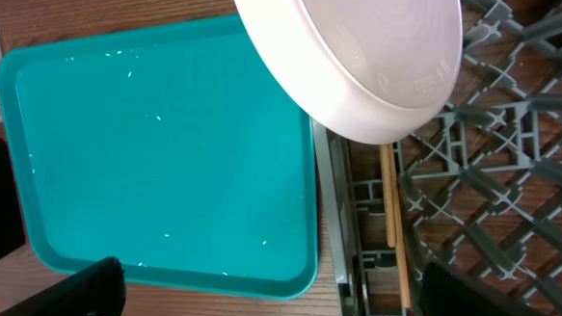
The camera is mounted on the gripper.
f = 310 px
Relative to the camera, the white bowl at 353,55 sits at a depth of 5.7 inches.
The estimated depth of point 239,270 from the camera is 14.4 inches.
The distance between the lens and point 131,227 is 15.7 inches.
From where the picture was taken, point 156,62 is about 13.7 inches away.
